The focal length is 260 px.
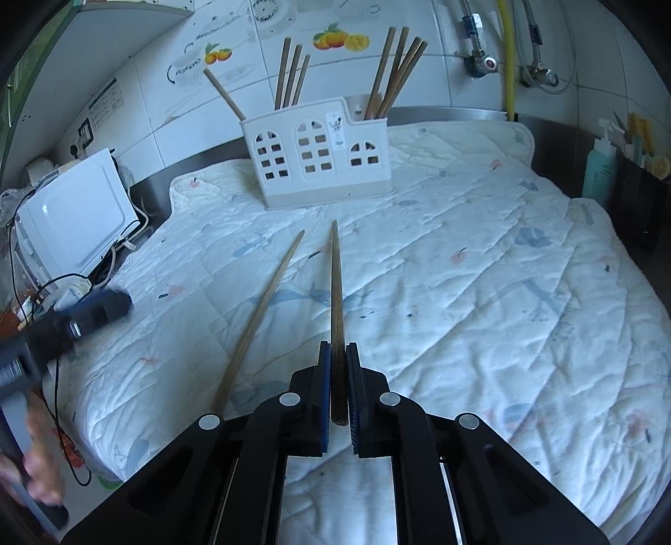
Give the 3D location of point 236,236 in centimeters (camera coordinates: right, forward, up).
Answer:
(-12.9, 31.9, 6.5)

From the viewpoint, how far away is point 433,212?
27.3 cm

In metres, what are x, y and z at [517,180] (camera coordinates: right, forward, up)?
(0.304, 0.323, 0.175)

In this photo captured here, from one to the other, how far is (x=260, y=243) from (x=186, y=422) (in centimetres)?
21.1

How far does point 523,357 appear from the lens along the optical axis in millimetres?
122

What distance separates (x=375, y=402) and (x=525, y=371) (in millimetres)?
106

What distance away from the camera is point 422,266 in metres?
0.21

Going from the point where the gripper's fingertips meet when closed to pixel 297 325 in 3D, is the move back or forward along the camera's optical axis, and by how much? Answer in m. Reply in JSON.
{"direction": "forward", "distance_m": 0.053}

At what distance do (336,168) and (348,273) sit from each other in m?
0.17

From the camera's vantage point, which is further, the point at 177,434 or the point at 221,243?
the point at 221,243

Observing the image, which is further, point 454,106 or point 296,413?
point 454,106

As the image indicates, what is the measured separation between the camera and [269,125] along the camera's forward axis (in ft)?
0.92

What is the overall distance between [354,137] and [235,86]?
0.32m

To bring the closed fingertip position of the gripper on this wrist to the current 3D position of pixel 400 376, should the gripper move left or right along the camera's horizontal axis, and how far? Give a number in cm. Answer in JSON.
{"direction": "right", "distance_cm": 3.6}

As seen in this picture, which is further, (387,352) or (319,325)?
(319,325)

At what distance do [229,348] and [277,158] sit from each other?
10.12 inches

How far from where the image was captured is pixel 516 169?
0.35 metres

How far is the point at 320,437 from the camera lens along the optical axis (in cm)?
6.4

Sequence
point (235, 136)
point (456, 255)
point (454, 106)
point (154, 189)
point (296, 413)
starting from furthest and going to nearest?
point (154, 189)
point (235, 136)
point (454, 106)
point (456, 255)
point (296, 413)

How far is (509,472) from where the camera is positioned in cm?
4.2

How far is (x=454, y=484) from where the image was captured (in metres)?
0.05

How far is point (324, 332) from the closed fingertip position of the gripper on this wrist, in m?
0.05

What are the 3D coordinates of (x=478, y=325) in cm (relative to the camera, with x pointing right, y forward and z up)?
(9.4, 14.9, -2.6)

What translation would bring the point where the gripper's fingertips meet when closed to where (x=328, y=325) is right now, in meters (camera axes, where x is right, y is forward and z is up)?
(-0.005, 0.050, 0.009)

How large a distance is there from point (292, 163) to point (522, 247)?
0.956ft

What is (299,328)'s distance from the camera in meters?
0.18

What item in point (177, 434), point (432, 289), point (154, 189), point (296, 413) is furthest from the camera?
point (154, 189)
